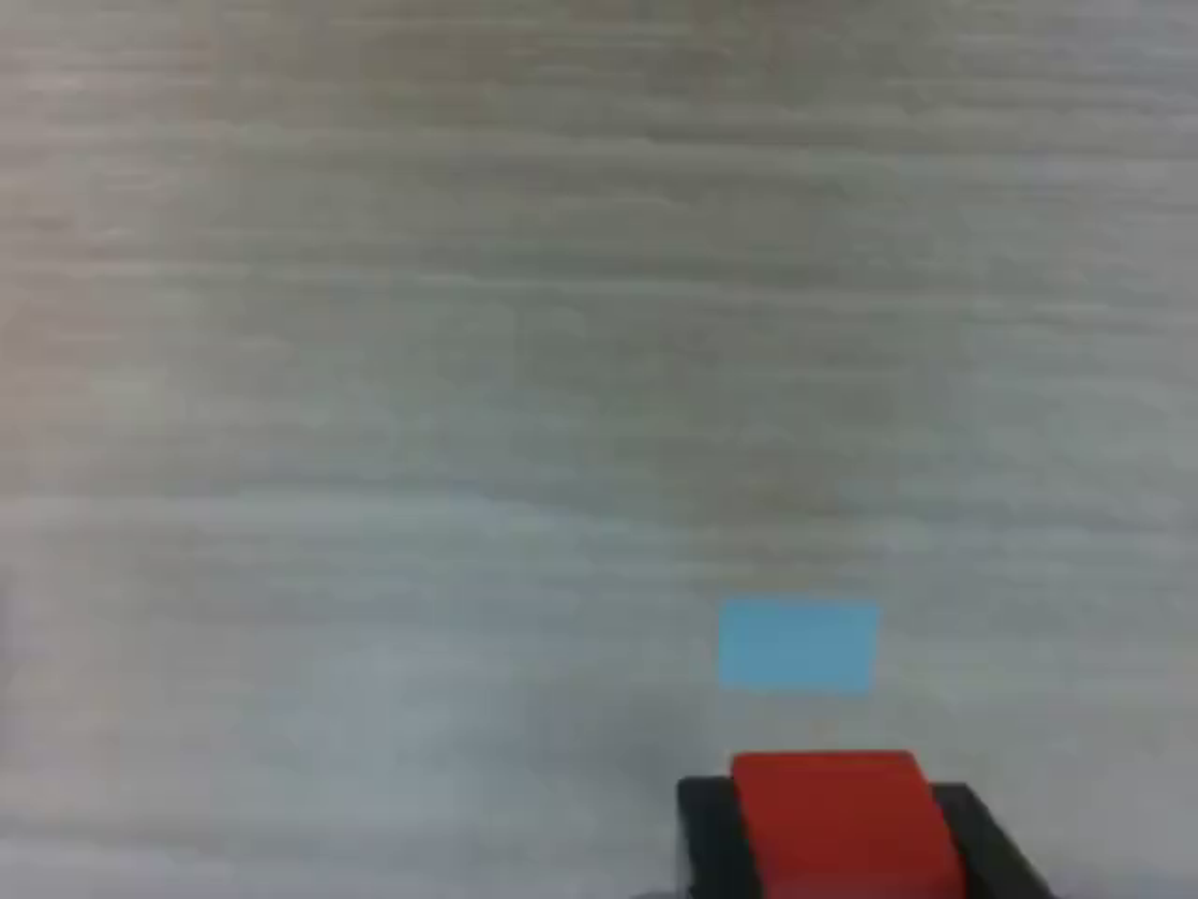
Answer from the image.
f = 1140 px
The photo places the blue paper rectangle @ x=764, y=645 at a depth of 0.203 meters.
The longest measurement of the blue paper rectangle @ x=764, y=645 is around 0.028 meters.
